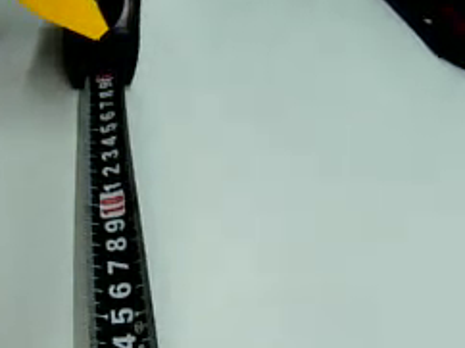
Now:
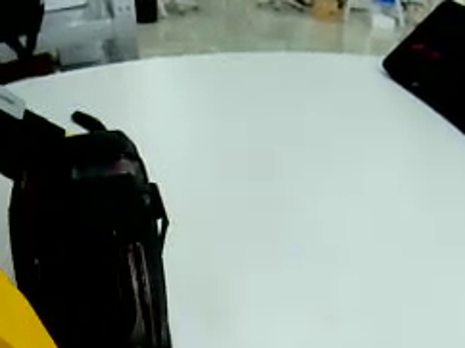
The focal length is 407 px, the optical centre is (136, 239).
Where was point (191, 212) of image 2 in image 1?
[169, 17]
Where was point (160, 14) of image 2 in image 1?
out of view
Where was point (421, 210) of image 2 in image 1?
[347, 55]
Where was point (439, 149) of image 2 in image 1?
[384, 33]
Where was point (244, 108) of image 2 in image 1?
out of view
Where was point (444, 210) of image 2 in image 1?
[368, 62]
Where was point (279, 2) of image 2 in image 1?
out of view
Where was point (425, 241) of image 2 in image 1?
[342, 70]
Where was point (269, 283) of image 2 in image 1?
[213, 58]
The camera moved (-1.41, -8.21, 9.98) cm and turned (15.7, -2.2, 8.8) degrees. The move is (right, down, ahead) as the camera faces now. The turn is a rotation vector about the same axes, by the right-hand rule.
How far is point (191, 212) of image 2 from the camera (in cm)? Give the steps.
In image 1: (169, 17)
Lens distortion: too large to triangulate
Depth ~ 23.6 cm
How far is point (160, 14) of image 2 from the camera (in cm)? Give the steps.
In image 1: out of view, so can't triangulate
Depth ~ 345.7 cm
